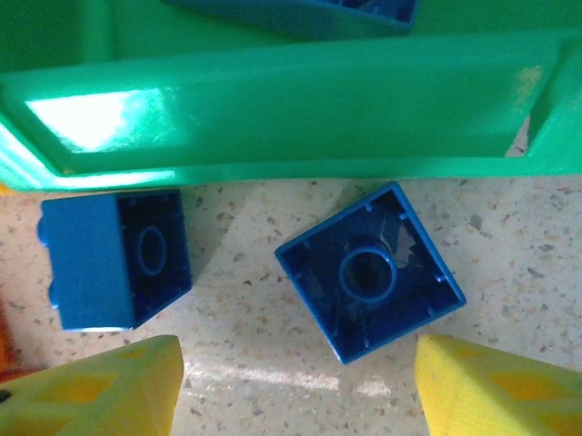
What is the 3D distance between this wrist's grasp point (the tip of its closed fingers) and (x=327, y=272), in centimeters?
2.4

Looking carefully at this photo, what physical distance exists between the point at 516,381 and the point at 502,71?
5.9cm

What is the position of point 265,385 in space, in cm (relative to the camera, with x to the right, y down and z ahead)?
(-0.8, 5.1, 11.1)

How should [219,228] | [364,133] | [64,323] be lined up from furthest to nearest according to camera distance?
[219,228] → [64,323] → [364,133]

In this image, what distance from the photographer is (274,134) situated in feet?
0.205

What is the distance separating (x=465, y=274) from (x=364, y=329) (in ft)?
0.105

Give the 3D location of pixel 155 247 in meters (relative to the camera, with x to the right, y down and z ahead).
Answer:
(-0.038, 0.007, 0.097)

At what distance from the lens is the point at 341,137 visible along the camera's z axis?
0.062m

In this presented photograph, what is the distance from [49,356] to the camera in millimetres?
122

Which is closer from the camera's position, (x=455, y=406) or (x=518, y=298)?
(x=455, y=406)

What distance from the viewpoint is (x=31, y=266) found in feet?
0.390

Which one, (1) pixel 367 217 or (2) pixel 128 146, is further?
(1) pixel 367 217

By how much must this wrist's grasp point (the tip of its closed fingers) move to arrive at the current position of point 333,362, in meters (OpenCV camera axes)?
(0.011, 0.008, 0.014)

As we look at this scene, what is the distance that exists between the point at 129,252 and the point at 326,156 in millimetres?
54

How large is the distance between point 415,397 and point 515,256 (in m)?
0.050

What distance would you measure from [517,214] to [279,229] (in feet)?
0.214

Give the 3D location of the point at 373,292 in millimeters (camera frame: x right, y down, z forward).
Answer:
(21, 18, 91)

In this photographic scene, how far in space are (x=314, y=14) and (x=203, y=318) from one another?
0.090m

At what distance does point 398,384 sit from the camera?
0.344 feet

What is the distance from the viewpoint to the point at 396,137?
2.41 inches

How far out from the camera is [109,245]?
3.13 inches

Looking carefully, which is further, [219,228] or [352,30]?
[219,228]

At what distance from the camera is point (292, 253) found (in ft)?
0.317

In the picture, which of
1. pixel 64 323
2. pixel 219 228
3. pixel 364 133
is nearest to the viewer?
pixel 364 133

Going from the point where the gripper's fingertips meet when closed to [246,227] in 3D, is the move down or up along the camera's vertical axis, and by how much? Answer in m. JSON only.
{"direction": "up", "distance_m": 0.033}

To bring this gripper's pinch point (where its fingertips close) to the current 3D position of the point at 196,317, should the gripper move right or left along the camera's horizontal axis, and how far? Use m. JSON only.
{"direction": "left", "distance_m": 0.031}

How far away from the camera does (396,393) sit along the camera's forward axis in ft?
0.345
